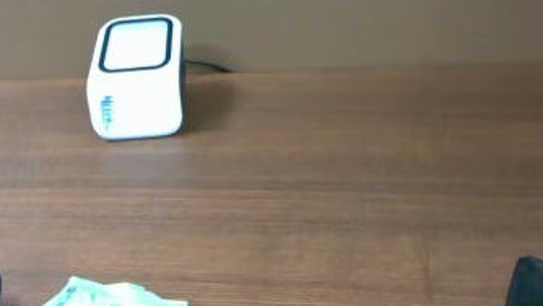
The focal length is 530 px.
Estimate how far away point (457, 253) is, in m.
0.351
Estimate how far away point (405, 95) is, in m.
0.560
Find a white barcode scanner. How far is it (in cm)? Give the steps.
Position in the image: (137, 74)
Opposite edges: (88, 77), (184, 77)
Size in the image = 184 - 88 = 96 px
Actual size ≈ 9.4 cm
Depth = focal length · actual size / size in the image = 530 · 9.4 / 96 = 51.9 cm
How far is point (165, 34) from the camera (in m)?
0.550
